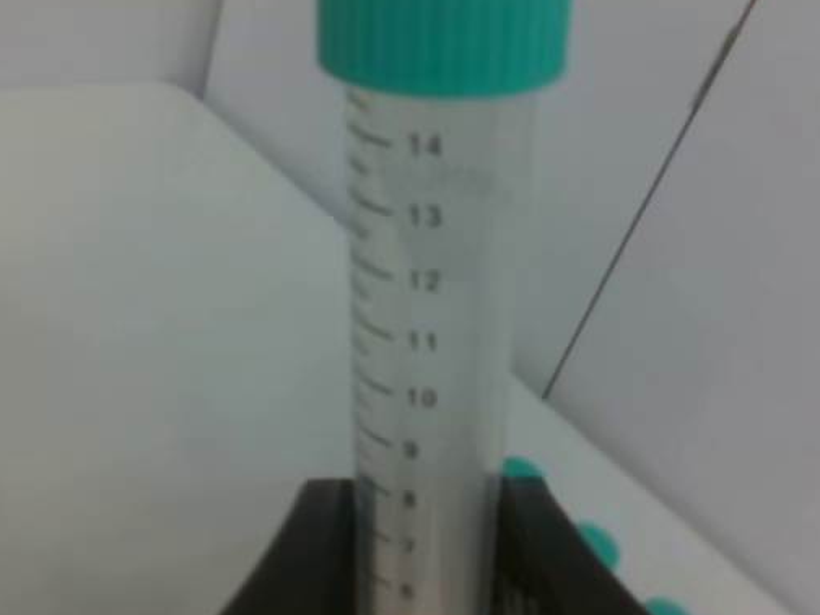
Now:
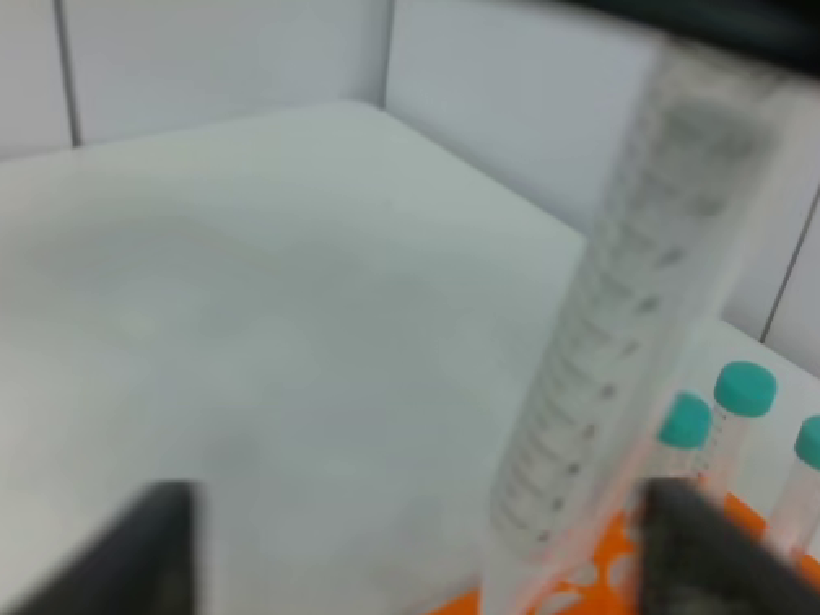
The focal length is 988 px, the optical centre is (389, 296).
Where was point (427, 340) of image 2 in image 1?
[210, 360]
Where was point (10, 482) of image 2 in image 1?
out of view
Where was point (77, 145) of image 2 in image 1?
out of view
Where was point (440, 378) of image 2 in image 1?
[219, 404]
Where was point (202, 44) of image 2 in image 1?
out of view
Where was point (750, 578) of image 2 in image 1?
on the gripper
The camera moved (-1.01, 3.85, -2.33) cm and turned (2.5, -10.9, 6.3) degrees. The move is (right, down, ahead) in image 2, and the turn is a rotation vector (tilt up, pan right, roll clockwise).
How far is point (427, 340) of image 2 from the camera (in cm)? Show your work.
Match in image 1: (210, 360)
Lens distortion: small
Without the rotation = (210, 360) rotated by (-2.5, 10.9, -6.3) degrees = (410, 411)
Parallax in y = 411 - 340 = 71 px
Pixels from centre = 411 - 296 = 115 px
Depth = (focal length · move down - pixels from centre · move ahead) / parallax = (988 · 3.85 - 115 · (-2.33)) / 71 = (3803.8 - (-267.95)) / 71 = 4071.75 / 71 = 57.3 cm
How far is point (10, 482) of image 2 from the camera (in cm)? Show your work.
Match in image 1: out of view, so can't triangulate
Depth ≈ 44.4 cm
